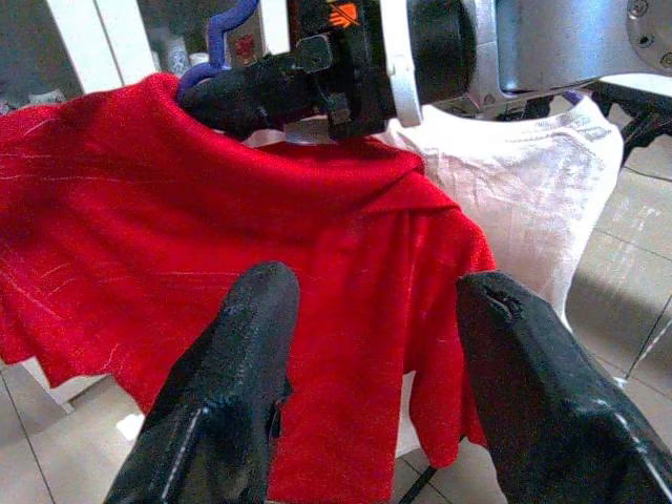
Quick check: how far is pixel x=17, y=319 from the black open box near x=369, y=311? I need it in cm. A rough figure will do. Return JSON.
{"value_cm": null}

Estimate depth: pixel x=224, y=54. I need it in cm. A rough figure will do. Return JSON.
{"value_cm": 22}

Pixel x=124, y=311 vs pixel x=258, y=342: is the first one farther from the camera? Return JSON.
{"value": true}

